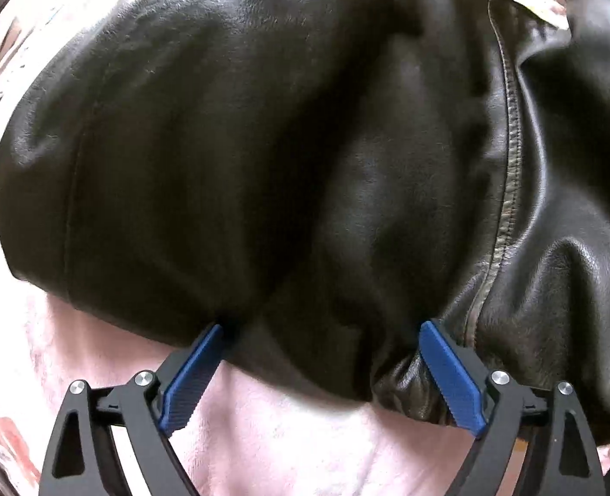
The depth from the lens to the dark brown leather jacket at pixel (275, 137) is 0.092 m.
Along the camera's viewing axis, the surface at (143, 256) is 0.097 m out.
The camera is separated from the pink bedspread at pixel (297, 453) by 0.109 m.
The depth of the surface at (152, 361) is 0.106 m.
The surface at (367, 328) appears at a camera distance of 0.109 m.
